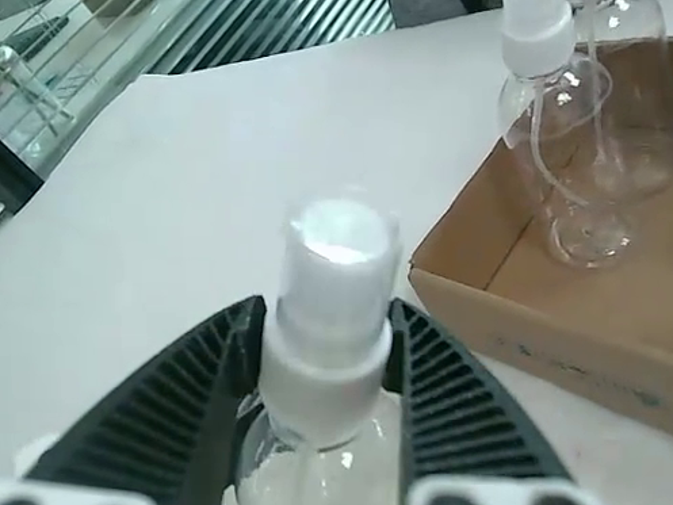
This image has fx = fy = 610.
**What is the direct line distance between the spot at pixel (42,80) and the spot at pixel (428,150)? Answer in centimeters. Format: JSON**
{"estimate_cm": 58.9}

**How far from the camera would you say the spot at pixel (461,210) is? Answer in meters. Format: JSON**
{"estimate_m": 0.275}

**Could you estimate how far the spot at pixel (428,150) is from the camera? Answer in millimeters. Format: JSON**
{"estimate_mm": 388}

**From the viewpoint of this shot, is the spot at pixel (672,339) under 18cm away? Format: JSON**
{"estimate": false}

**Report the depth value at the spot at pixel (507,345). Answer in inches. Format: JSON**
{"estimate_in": 9.7}

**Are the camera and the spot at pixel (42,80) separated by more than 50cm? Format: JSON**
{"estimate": true}

